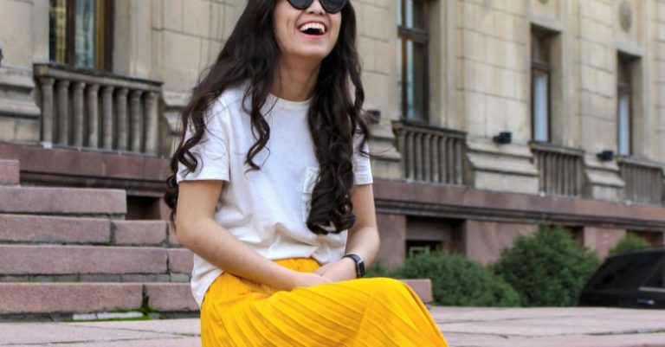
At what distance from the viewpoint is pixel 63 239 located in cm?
967

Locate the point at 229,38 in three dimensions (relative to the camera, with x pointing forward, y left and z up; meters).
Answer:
(4.14, 0.30, 0.40)

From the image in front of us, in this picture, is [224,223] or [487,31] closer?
[224,223]

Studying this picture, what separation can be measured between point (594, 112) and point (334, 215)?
20.1 meters

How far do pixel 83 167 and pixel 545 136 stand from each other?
11515 millimetres

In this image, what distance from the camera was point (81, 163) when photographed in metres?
12.8

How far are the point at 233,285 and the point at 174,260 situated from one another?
19.5ft

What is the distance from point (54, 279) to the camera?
907cm

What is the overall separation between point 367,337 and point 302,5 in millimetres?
1063

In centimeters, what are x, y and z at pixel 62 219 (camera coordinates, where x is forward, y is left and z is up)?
(967, 186, -32)

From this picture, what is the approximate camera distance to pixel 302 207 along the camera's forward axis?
13.5 feet

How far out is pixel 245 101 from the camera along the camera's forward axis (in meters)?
4.05

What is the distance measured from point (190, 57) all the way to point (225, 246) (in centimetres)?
1103

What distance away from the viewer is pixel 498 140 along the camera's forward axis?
20375 mm

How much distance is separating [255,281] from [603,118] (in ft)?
68.0

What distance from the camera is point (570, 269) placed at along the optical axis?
17.1m

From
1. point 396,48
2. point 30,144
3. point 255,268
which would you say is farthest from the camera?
point 396,48

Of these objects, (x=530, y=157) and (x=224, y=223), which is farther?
(x=530, y=157)

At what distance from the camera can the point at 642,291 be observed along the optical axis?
13.4m

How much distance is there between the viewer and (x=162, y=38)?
14469 millimetres

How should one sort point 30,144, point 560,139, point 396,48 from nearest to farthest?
point 30,144 → point 396,48 → point 560,139

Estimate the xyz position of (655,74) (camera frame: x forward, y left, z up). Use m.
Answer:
(26.30, -6.07, 1.85)

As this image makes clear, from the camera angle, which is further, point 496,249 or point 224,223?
point 496,249
